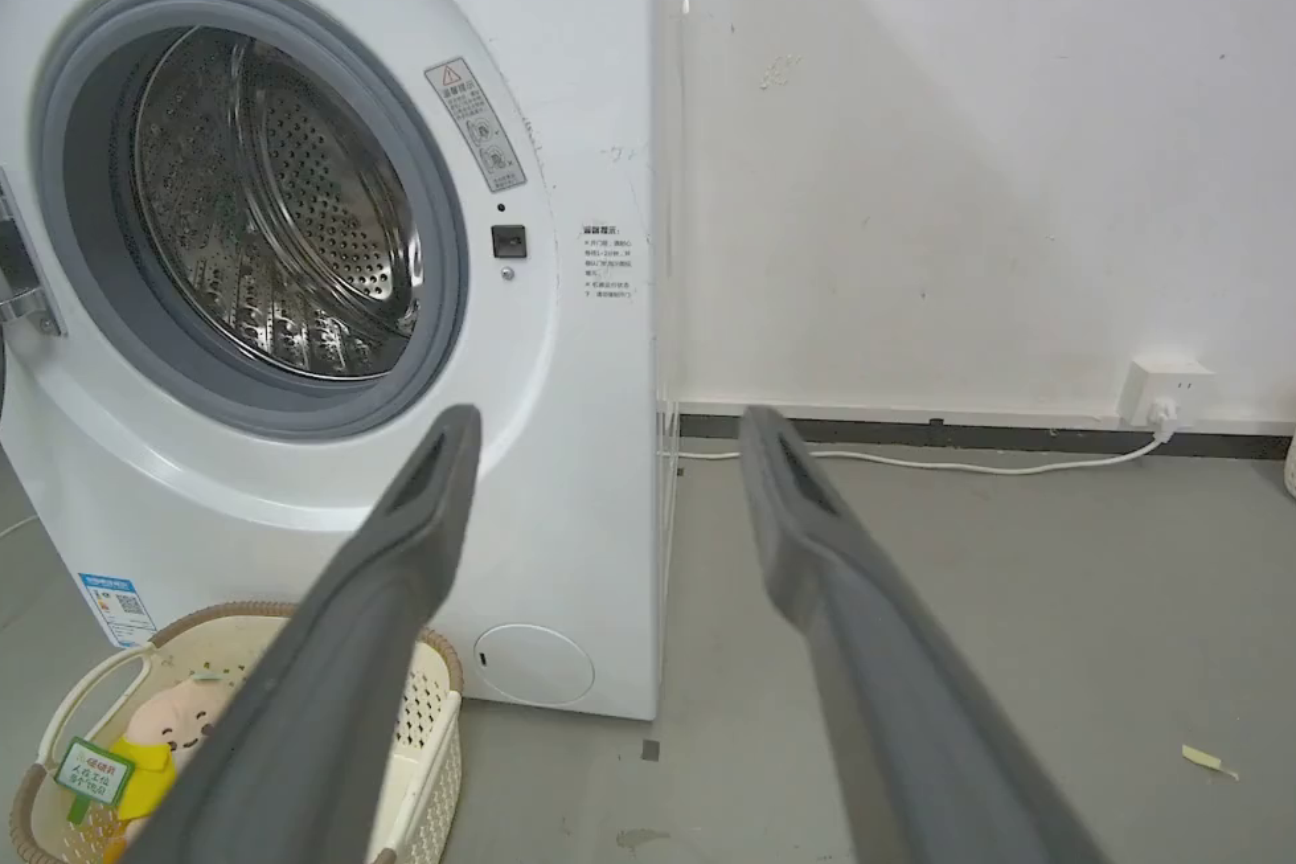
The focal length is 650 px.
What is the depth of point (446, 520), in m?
0.085
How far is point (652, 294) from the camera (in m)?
0.405
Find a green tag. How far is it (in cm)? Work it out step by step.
Location: (93, 774)
Edges: (57, 772), (118, 799)
Span in the image = √((118 − 57)² + (799 − 772)²) = 67 px
Actual span ≈ 4.9 cm
Depth = focal length × actual span / span in the image = 650 × 4.9 / 67 = 47.5 cm
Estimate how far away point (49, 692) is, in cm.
69.3
